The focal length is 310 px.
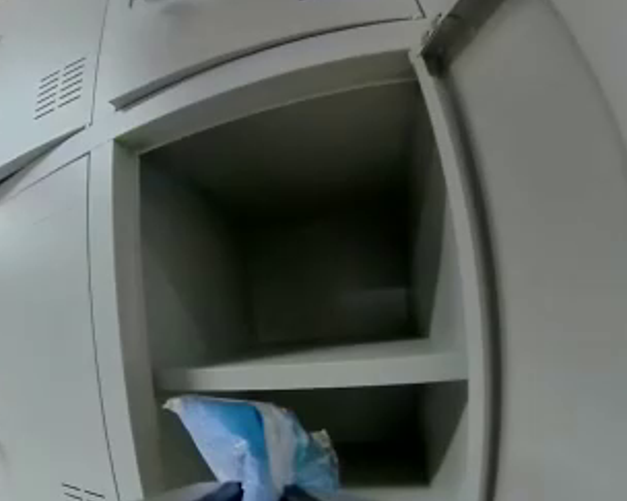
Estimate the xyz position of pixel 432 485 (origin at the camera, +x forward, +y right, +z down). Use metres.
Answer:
(0.346, 0.179, 0.307)

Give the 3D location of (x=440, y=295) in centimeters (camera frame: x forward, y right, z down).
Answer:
(32.9, 13.6, 4.4)

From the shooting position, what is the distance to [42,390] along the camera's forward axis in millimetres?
211

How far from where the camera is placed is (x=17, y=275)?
9.53 inches

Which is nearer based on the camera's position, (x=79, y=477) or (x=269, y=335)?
(x=79, y=477)

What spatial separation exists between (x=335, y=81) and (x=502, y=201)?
145 millimetres

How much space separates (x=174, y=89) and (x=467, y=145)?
22.1 centimetres

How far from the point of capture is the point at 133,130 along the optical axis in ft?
0.80

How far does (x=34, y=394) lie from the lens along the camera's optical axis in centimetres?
21.2

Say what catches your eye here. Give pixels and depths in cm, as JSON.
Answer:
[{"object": "packet", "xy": [252, 452], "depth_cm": 9.7}]

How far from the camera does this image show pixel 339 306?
1.940ft

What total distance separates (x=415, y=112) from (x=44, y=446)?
51.2cm

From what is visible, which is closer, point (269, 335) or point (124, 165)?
point (124, 165)

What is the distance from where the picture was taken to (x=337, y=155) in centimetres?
39.7

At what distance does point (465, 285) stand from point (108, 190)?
0.27 metres

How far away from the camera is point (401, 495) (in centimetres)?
33.9

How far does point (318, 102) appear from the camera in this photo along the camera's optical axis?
0.943 feet

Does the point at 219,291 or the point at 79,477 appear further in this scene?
the point at 219,291
